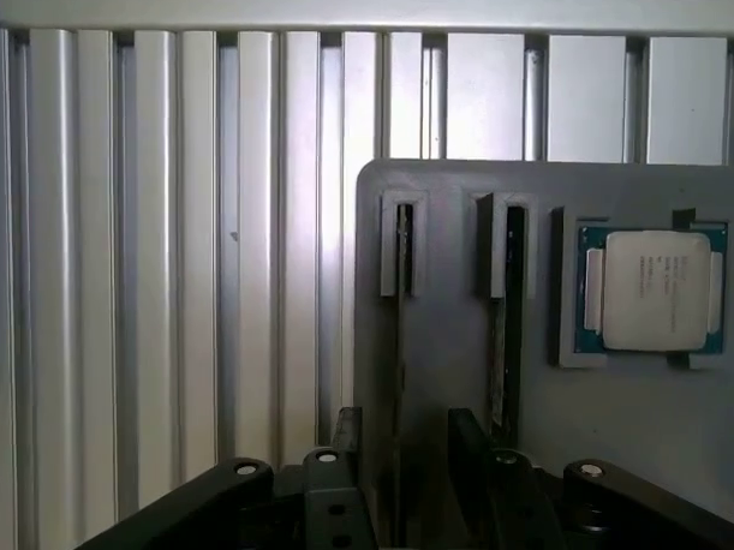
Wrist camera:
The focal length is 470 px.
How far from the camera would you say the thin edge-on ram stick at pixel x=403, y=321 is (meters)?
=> around 0.161 meters
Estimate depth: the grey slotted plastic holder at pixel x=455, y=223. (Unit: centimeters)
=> around 17.7 centimeters
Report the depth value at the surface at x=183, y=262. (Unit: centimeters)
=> around 18.7 centimeters
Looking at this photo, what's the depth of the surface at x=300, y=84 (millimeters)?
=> around 185 millimeters
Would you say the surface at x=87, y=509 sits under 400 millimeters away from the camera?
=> yep
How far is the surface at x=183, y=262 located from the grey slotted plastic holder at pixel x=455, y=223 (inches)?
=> around 4.2 inches
